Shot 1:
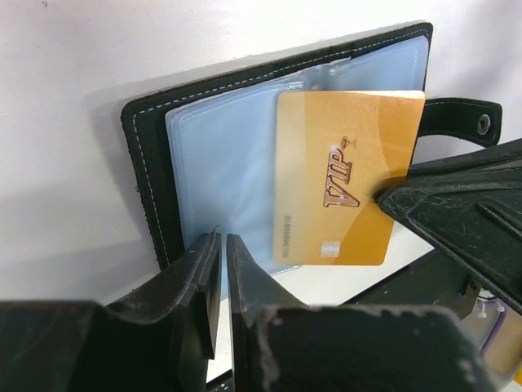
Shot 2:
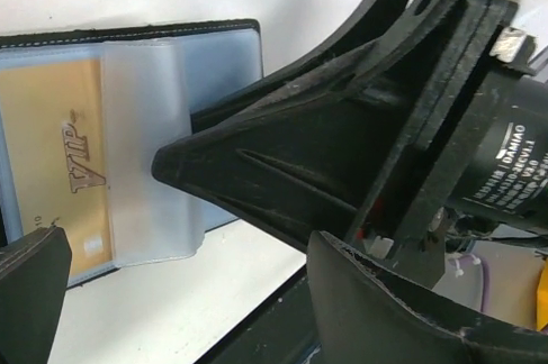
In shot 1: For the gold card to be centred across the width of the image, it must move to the left.
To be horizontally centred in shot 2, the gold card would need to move right.
